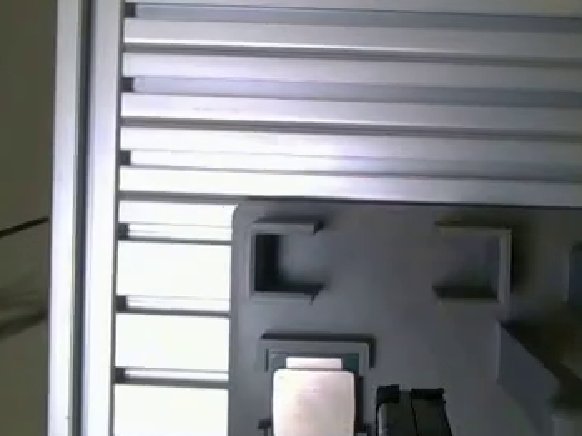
If I'm looking through this camera, how far away is the grey fixture plate at column 374, row 250?
Answer: 347 mm
The cpu at column 311, row 406 — depth?
Answer: 338 mm
checking depth order, the spot at pixel column 170, row 45 or the spot at pixel column 39, row 50 nearer the camera?
Answer: The spot at pixel column 170, row 45
i need the depth for the spot at pixel column 173, row 105
Answer: 363 mm
Is the gap between the camera and the spot at pixel column 551, row 185 smaller than 700 mm? (Y/N)
Answer: Y
The spot at pixel column 138, row 223 is less than 600 mm from camera, true? (Y/N)
Answer: Y
Please give distance of the spot at pixel column 138, row 223 from the grey fixture plate at column 374, row 250.
Answer: 130 mm
From this vantage point, how far off is the spot at pixel column 424, row 288?
Answer: 344 mm
